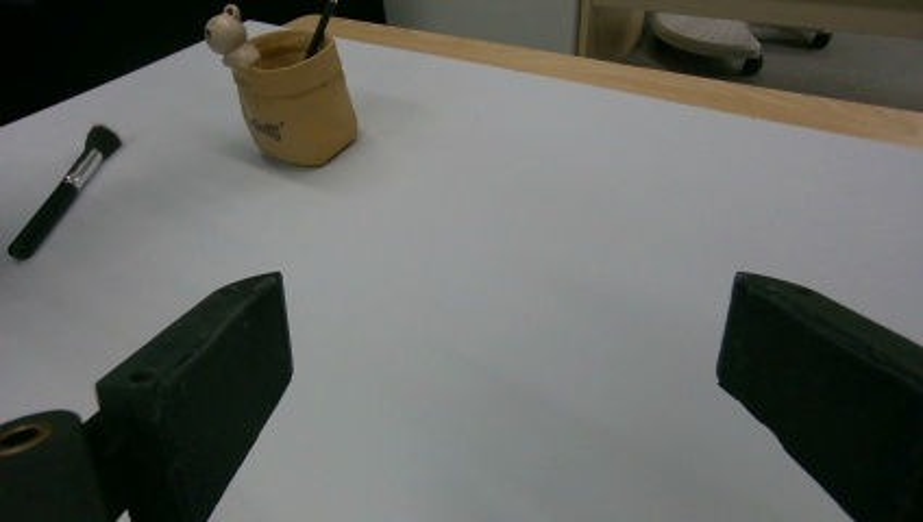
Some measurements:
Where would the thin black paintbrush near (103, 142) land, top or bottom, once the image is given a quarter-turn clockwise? top
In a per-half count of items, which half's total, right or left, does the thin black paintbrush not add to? right
